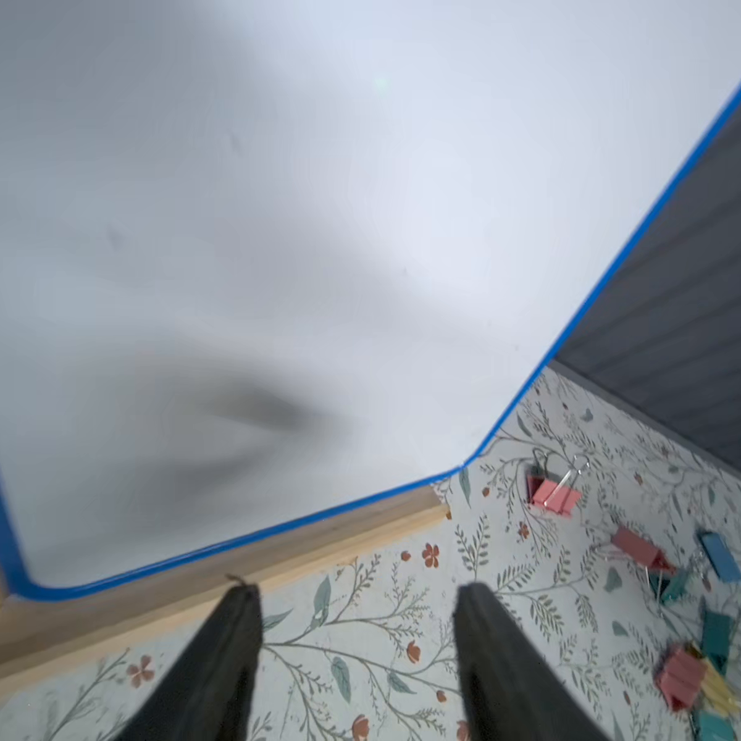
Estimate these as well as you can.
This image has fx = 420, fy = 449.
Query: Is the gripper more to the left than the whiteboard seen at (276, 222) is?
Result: No.
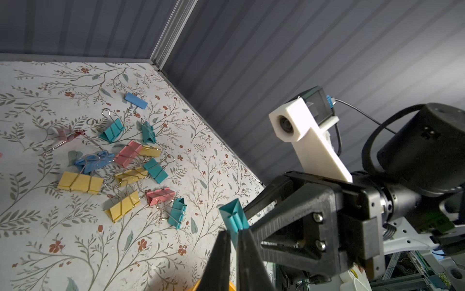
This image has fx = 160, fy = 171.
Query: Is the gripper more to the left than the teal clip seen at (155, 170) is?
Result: No.
